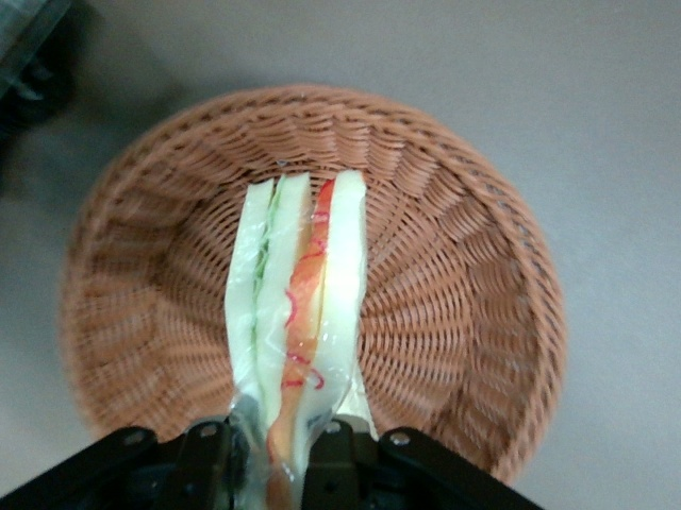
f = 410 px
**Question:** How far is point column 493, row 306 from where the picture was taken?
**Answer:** 24.8cm

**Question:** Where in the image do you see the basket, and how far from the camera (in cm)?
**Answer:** column 458, row 287, 26.0cm

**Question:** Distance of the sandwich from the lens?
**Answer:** 13.8cm

